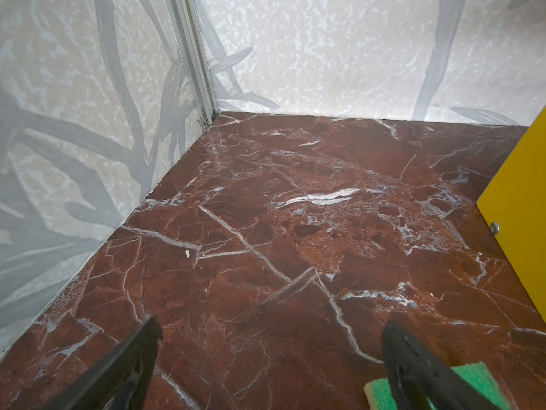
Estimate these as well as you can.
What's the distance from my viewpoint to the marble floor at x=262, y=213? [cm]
The marble floor at x=262, y=213 sits about 25.8 centimetres away.
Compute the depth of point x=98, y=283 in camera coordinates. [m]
0.214 metres.
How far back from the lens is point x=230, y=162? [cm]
The camera is 32.9 centimetres from point x=230, y=162.
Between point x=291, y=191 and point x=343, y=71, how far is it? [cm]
Roughly 23.6 centimetres.
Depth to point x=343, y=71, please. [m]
Somewhere near 0.382 metres.
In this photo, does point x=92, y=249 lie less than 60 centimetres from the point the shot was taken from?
Yes
